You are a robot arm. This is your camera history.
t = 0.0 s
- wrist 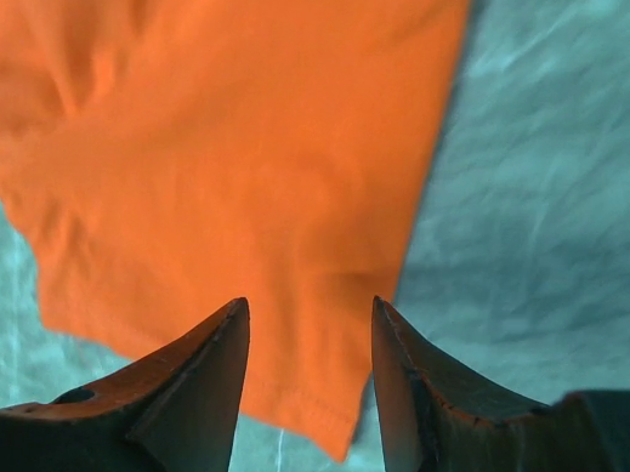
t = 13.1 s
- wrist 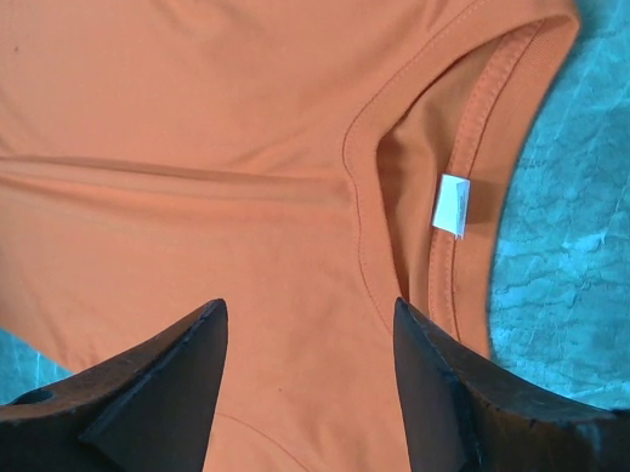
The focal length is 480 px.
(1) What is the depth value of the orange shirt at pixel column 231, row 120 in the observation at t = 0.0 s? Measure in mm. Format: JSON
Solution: {"estimate_mm": 176}
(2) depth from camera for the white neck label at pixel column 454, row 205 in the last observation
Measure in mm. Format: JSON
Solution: {"estimate_mm": 218}
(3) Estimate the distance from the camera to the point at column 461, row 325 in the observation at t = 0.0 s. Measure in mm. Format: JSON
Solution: {"estimate_mm": 170}
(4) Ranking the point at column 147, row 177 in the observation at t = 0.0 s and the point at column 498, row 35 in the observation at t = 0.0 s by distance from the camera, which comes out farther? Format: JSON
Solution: {"estimate": "point at column 147, row 177 in the observation at t = 0.0 s"}
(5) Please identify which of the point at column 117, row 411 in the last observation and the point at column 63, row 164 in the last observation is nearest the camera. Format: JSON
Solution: {"estimate": "point at column 117, row 411 in the last observation"}
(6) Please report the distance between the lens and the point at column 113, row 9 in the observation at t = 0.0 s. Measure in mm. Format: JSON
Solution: {"estimate_mm": 178}
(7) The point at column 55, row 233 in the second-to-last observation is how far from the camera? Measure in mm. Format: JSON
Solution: {"estimate_mm": 222}
